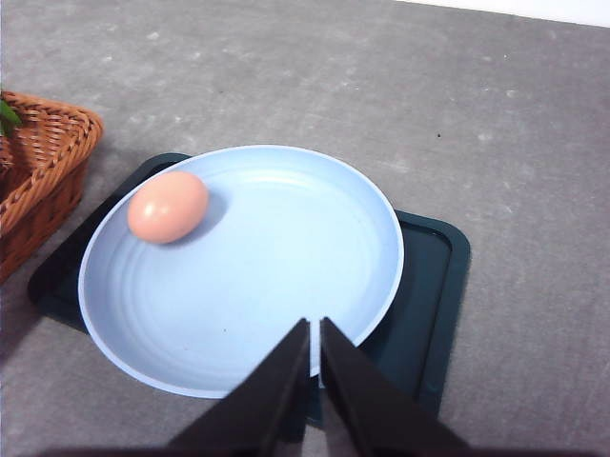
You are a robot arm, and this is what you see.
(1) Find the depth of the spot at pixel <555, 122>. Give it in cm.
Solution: 40.0 centimetres
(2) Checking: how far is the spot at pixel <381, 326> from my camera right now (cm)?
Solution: 26.1 centimetres
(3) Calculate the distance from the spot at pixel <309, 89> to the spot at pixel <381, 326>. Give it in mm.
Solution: 278 millimetres
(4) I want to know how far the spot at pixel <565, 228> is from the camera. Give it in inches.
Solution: 12.4 inches
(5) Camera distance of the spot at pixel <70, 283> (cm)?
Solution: 28.8 centimetres
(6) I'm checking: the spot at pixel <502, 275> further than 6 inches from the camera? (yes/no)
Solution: yes
